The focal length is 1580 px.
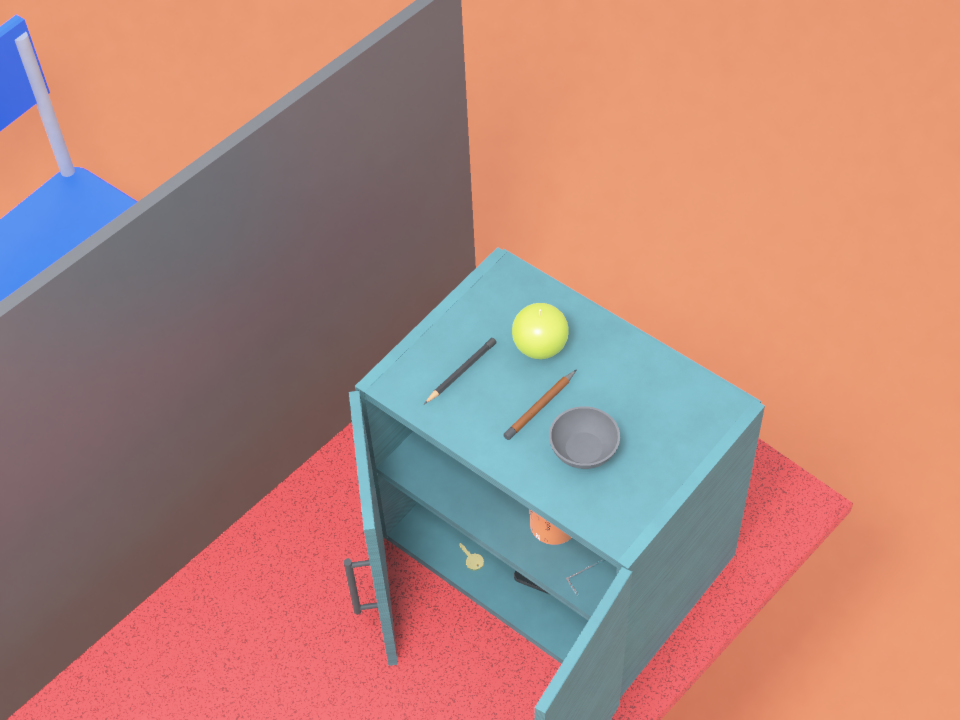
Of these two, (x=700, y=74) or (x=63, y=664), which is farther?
(x=700, y=74)

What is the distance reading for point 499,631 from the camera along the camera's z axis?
2.285 meters

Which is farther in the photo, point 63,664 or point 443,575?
point 63,664

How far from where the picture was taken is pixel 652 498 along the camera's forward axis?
6.418 feet

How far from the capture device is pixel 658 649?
2.256 m

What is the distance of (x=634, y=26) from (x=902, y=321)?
110.1cm

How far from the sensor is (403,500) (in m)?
2.351

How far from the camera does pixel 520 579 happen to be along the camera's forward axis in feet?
7.567

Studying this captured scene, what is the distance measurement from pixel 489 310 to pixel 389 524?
0.407 meters

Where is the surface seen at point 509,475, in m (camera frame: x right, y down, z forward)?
(0.037, 0.145, 1.983)

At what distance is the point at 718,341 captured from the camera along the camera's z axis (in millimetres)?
3426

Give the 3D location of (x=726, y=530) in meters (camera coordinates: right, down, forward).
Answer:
(0.347, 0.240, 2.218)

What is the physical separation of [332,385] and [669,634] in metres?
0.741

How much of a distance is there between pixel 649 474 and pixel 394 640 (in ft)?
1.587

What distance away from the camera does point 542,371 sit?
207.6 cm

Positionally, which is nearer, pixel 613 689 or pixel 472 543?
pixel 613 689

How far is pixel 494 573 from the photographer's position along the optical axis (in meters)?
2.323
